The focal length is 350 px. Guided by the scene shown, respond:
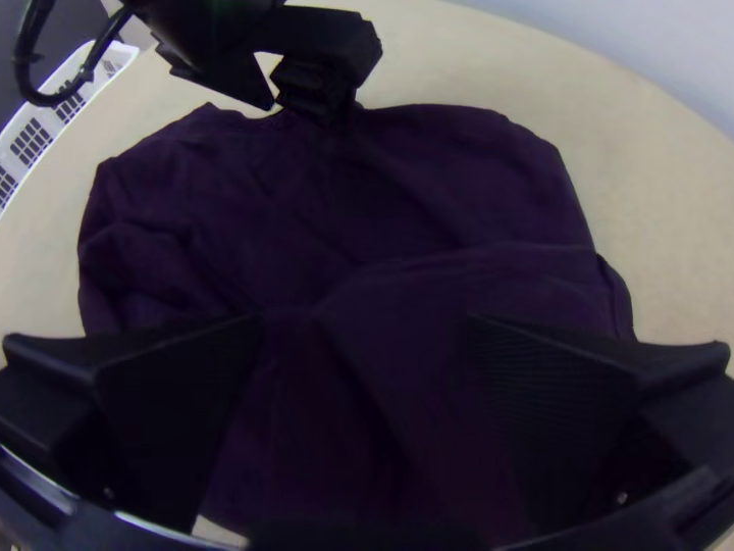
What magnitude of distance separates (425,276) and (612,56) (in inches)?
14.42

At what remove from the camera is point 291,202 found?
0.189 m

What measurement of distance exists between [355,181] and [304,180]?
3.0 centimetres

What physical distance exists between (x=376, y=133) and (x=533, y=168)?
90 mm

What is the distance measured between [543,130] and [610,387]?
23.4cm

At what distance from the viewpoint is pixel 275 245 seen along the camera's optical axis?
7.10 inches

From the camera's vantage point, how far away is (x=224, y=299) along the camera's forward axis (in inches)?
6.65

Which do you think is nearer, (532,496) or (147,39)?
(532,496)

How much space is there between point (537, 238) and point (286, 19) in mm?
169

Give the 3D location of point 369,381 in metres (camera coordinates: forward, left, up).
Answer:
(0.143, -0.001, -0.045)

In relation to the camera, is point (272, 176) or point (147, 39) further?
point (147, 39)

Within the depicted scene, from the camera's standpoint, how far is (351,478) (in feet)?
0.447

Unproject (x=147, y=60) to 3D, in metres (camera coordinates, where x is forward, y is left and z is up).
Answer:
(0.350, 0.314, 0.290)

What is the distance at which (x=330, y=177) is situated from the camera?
190mm

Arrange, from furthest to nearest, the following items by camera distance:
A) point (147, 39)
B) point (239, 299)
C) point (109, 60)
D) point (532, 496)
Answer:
point (147, 39)
point (109, 60)
point (239, 299)
point (532, 496)

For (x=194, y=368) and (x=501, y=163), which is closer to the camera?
(x=194, y=368)

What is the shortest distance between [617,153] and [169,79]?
46.1cm

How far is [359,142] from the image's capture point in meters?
0.186

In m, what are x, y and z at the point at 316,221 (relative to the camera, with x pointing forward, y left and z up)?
(0.184, 0.027, 0.028)

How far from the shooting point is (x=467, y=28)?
283 millimetres

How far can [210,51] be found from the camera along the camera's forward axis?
13.5cm

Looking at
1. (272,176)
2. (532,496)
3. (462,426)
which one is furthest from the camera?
(272,176)

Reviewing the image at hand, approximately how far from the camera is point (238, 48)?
145mm
